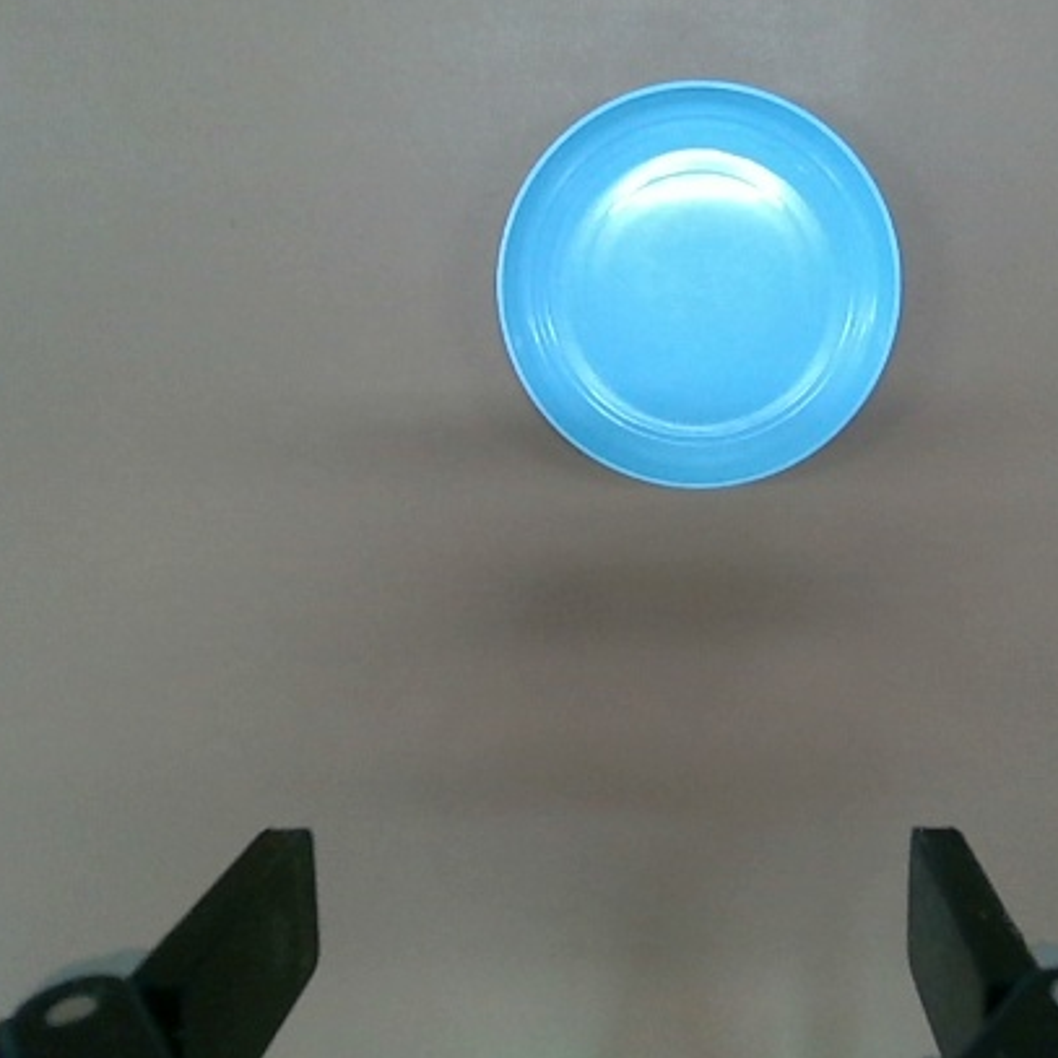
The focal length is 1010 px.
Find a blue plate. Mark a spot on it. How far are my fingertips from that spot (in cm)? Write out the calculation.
Where the fingertips would meet: pixel (615, 849), depth ≈ 16.4 cm
Blue plate: pixel (703, 263), depth ≈ 51.0 cm
Ahead = object depth − fingertip depth = 51.0 − 16.4 = 34.6 cm
Right of the fingertips ≈ 2.3 cm
Down from the fingertips ≈ -16.6 cm
Distance = √(ahead² + right² + down²) = √(34.6² + 2.3² + (-16.6)²) = 38.4 cm
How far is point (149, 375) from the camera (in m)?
0.528
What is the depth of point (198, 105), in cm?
49.6
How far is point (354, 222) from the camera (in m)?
0.510
